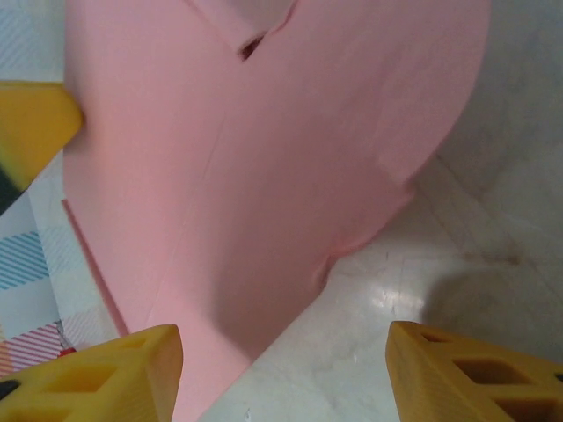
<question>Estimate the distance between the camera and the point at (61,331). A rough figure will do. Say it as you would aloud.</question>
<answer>six hundred twenty-four millimetres</answer>
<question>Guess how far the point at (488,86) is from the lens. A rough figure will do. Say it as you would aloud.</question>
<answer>seventy-four millimetres</answer>
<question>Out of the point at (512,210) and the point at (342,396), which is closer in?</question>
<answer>the point at (512,210)</answer>
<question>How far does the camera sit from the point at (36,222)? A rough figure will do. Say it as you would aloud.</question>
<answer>five hundred thirty-two millimetres</answer>
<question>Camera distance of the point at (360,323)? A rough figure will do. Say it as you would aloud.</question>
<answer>one hundred fourteen millimetres</answer>
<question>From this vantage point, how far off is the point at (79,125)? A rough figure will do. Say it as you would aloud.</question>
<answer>one hundred thirty-seven millimetres</answer>
